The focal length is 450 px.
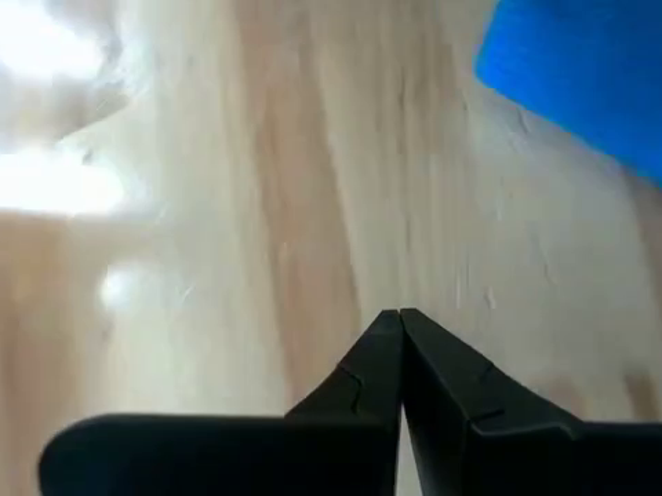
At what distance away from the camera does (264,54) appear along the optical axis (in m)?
0.157

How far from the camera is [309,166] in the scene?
14.7 centimetres

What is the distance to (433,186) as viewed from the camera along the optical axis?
12.9 cm

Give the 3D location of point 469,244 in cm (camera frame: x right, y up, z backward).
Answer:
(3.9, 0.1, -12.4)

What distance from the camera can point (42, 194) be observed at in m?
0.206

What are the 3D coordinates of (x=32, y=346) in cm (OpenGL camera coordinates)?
(-13.3, -4.4, -20.4)

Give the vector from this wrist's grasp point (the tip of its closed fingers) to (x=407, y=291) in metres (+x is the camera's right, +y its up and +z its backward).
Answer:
(0.007, 0.007, -0.022)

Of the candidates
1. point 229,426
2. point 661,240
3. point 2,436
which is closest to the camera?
point 229,426

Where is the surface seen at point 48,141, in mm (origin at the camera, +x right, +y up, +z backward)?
(-126, 48, -206)

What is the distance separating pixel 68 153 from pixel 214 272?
0.316 feet

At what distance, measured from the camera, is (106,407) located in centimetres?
18.1

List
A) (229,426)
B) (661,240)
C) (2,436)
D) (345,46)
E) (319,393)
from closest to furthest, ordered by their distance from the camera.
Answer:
(229,426) < (319,393) < (661,240) < (345,46) < (2,436)

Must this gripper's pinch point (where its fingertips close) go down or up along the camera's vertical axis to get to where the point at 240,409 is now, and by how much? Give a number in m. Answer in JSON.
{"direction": "down", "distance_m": 0.036}

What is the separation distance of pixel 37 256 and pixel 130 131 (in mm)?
75

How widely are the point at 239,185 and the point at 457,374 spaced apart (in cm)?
11.2

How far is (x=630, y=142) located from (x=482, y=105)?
0.039 m

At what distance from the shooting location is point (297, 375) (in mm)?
145

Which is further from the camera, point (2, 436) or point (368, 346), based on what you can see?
point (2, 436)

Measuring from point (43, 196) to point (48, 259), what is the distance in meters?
0.029

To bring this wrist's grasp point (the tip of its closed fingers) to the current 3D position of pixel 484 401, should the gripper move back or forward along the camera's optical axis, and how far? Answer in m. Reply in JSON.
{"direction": "back", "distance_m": 0.048}

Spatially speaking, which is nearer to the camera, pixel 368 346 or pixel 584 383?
pixel 368 346

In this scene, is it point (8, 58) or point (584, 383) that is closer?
point (584, 383)

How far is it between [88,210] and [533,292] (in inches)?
6.88

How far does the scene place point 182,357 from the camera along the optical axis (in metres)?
0.166

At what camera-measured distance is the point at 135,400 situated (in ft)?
0.574

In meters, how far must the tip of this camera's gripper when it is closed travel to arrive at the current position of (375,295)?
0.027

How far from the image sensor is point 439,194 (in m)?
0.128
